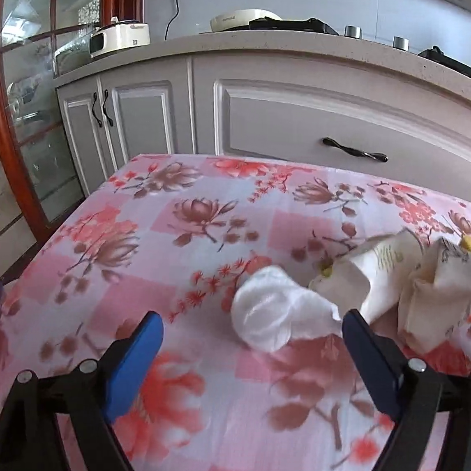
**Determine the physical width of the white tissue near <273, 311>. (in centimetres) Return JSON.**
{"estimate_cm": 5.0}

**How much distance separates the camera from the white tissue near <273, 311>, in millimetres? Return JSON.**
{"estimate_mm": 126}

